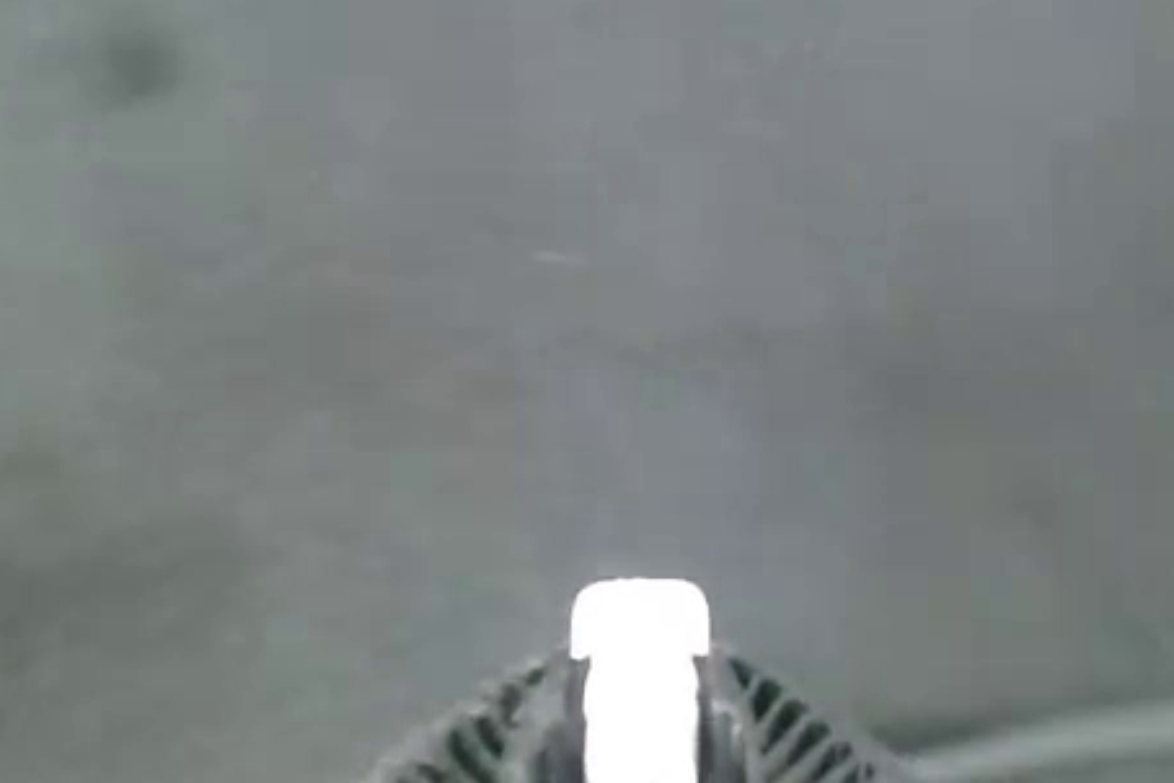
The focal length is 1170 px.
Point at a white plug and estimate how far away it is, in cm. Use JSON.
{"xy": [637, 629], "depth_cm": 12.3}
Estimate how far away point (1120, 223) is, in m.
0.220
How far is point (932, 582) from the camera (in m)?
0.219
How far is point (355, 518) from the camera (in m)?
0.208
